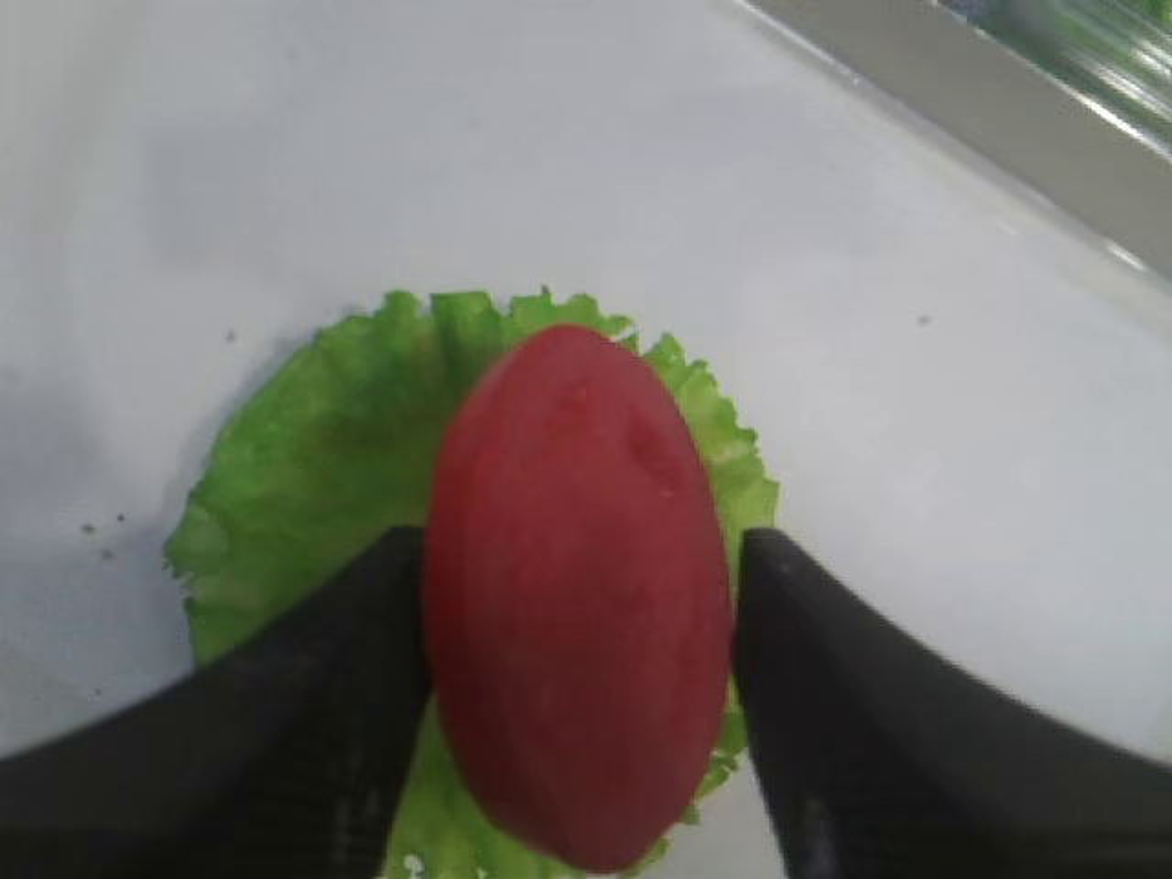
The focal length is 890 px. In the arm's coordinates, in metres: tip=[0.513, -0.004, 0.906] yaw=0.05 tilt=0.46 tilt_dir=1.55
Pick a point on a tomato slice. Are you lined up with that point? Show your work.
Tomato slice: at (577, 586)
Spot straight below the gripper: (587, 595)
Gap right in the image ≈ -0.001 m
Gap up in the image ≈ 0.002 m
Image right, in the arm's axes = (cos(yaw), sin(yaw)) = (cos(0.05), sin(0.05)) = (0.999, 0.050)
Image up, in the arm's axes = (-sin(yaw), cos(yaw)) = (-0.050, 0.999)
Move = gap right * image right + gap up * image up = -0.001 * (0.999, 0.050) + 0.002 * (-0.050, 0.999) = (-0.001, 0.002) m
New position = tip + move = (0.513, -0.004) + (-0.001, 0.002) = (0.512, -0.002) m
Length of the move = sqrt((-0.001)^2 + 0.002^2) = 0.002 m
Lined up (within 0.02 m)? 0.002 < 0.02, so yes
